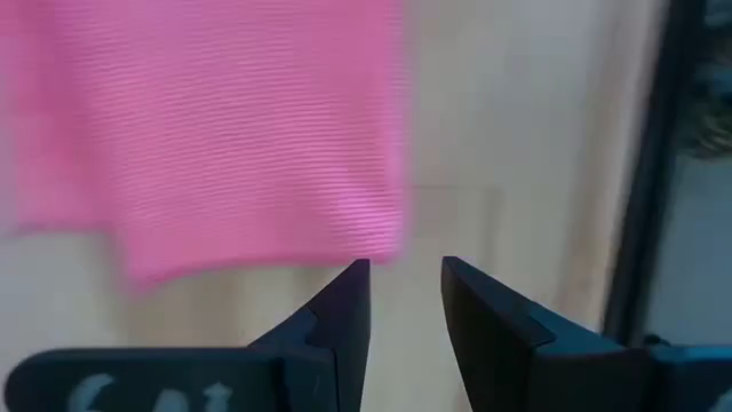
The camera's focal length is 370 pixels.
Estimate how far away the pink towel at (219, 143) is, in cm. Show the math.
Real size ≈ 15.9 cm
Endpoints: (13, 143), (402, 143)
Size in the image = 402 - 13 = 389 px
Distance = focal length * real size / size in the image = 370 * 15.9 / 389 = 15.1 cm
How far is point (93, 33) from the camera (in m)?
0.134
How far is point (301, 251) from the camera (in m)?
0.150
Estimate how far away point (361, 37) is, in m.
0.136
